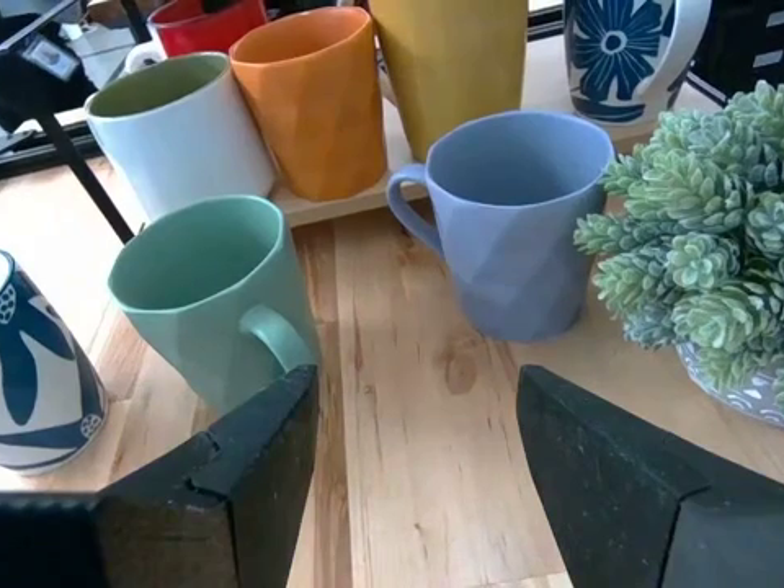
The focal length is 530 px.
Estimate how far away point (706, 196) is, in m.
0.175
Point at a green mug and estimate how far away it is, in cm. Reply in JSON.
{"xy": [204, 278], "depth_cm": 29.7}
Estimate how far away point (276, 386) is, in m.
0.094
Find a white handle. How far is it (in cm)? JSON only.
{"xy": [677, 59], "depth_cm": 29.3}
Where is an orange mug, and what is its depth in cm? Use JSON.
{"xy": [314, 115], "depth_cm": 31.1}
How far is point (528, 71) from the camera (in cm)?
44.3
